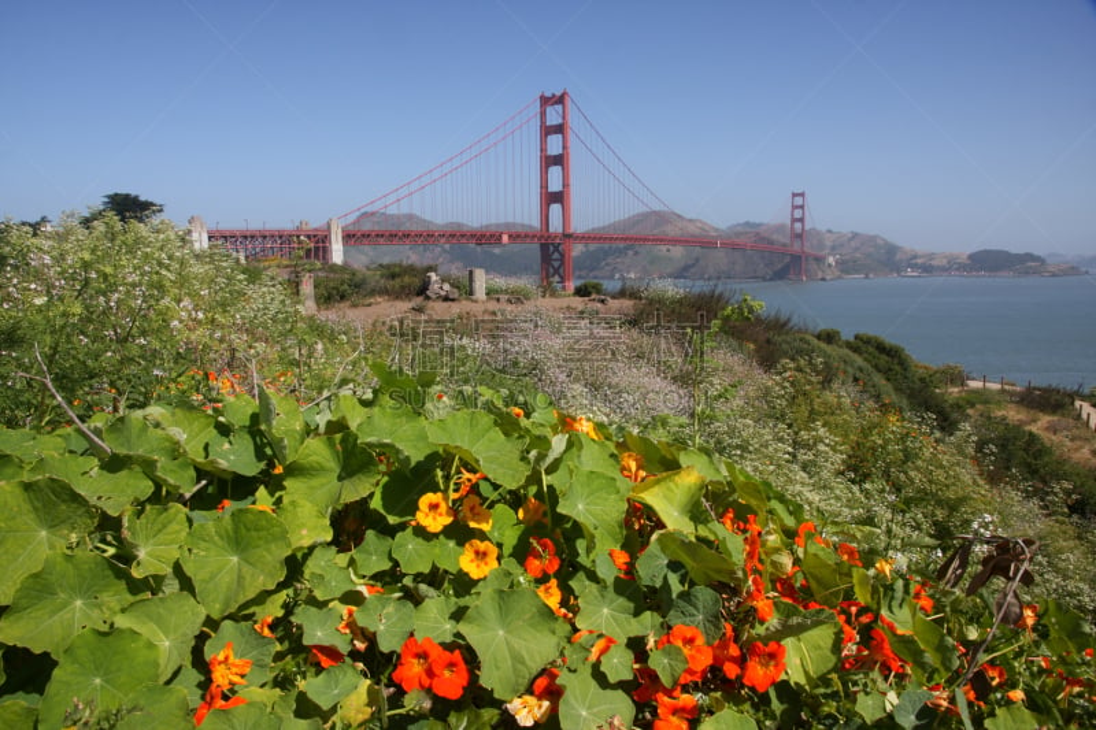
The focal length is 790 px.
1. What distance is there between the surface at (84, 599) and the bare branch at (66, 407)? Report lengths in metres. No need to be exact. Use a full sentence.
distance from the surface at (84, 599) to the bare branch at (66, 407) is roughly 0.24 m
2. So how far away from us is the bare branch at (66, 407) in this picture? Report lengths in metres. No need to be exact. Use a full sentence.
From the lens, the bare branch at (66, 407) is about 1.00 m away.
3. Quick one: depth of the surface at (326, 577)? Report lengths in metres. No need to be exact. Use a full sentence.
The surface at (326, 577) lies at roughly 1.00 m from the camera.
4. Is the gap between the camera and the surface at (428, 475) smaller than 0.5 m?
No.
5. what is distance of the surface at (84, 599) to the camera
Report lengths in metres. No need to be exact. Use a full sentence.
The surface at (84, 599) lies at roughly 0.96 m from the camera.
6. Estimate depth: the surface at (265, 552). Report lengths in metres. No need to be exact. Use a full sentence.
The surface at (265, 552) lies at roughly 0.98 m from the camera.
